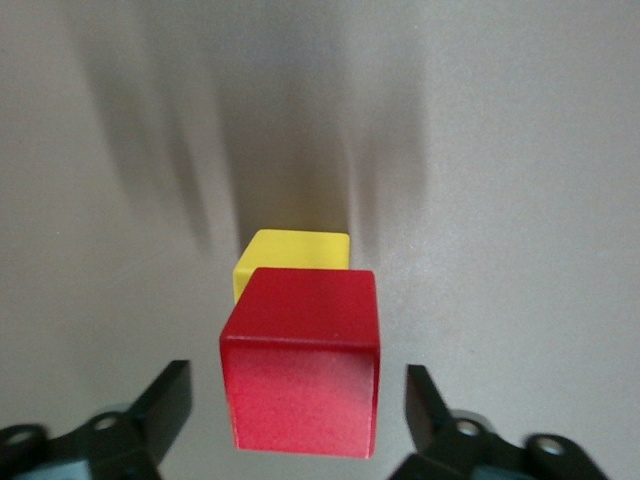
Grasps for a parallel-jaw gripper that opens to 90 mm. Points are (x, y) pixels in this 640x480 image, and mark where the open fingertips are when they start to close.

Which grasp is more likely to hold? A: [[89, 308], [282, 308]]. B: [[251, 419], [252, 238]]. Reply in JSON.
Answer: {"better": "B", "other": "finger_hits_object"}

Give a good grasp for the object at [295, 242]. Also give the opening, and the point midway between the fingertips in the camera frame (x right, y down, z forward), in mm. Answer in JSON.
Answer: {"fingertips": [[205, 332], [416, 357]], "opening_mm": 85, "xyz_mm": [-5, 40, 154]}

